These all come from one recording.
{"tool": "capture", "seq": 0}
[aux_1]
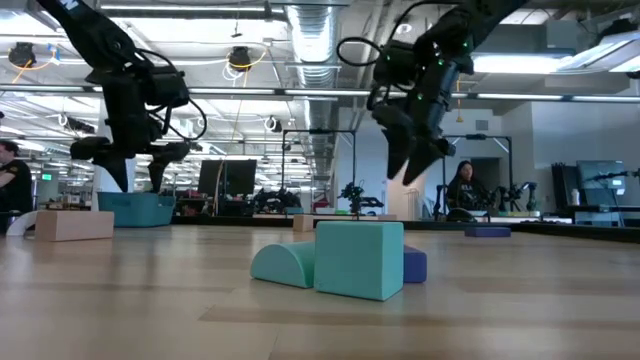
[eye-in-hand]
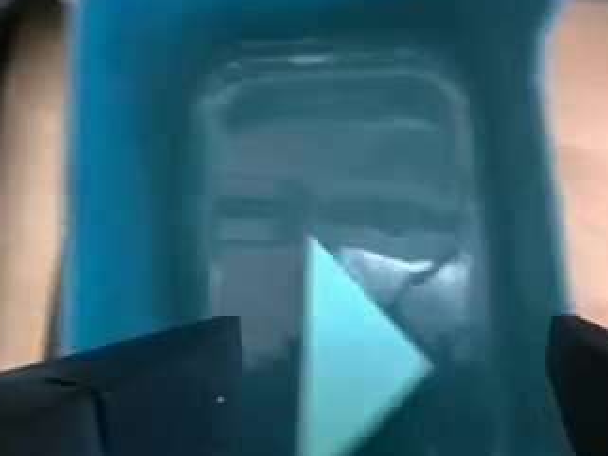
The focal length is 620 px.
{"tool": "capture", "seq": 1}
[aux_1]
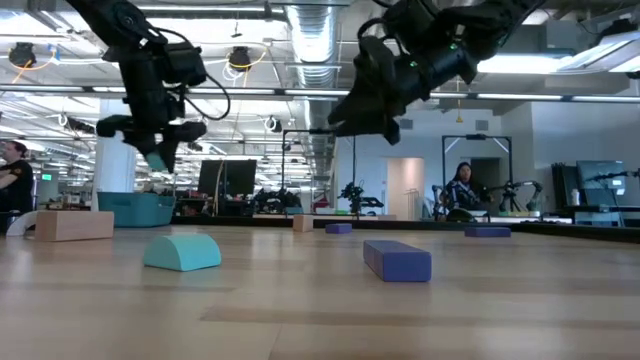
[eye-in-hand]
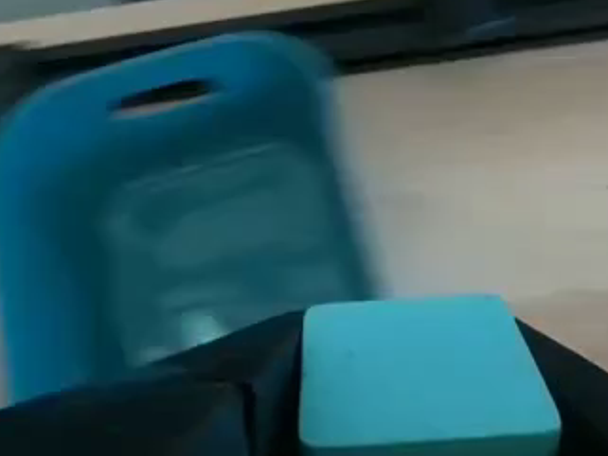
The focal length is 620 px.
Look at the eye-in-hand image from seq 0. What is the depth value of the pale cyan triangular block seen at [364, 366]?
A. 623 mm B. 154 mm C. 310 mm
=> B.
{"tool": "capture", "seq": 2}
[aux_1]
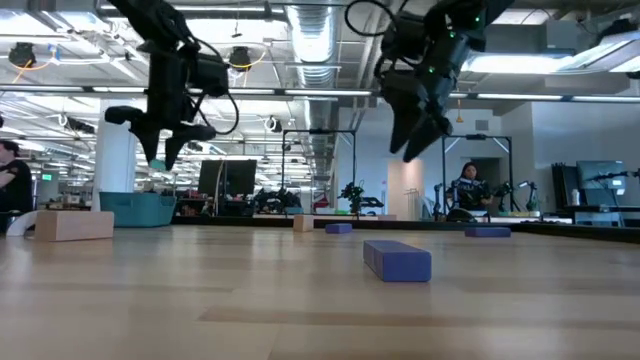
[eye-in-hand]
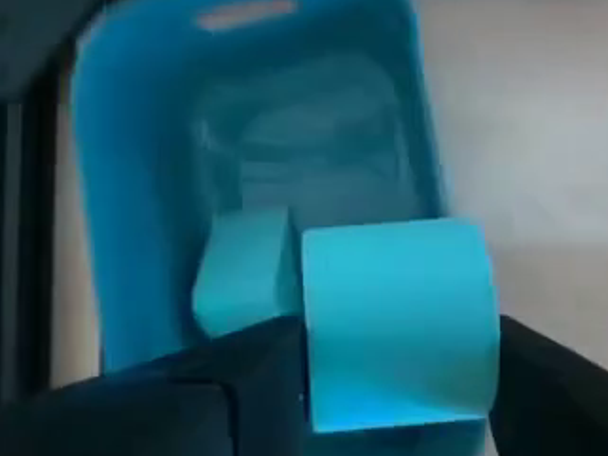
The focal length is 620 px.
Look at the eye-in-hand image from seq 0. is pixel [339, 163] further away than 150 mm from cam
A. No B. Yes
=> B.
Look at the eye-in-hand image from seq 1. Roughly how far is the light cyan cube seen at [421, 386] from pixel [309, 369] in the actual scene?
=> 15 mm
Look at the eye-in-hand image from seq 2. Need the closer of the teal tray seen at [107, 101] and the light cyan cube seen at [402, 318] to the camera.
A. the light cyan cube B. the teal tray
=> A.
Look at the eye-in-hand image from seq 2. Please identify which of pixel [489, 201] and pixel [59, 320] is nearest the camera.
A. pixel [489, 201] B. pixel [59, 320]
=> A.
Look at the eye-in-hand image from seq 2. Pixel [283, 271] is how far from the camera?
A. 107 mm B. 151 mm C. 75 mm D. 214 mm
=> D.
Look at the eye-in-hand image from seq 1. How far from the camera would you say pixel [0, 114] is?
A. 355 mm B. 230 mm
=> B.
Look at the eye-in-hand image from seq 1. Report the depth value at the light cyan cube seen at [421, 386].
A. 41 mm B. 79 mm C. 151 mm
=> B.
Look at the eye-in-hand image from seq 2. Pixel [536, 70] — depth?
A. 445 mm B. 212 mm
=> B.
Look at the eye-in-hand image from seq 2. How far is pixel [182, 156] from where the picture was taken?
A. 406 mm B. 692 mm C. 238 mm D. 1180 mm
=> C.
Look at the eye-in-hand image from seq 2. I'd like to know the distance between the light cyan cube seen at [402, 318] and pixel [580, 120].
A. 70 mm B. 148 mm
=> B.
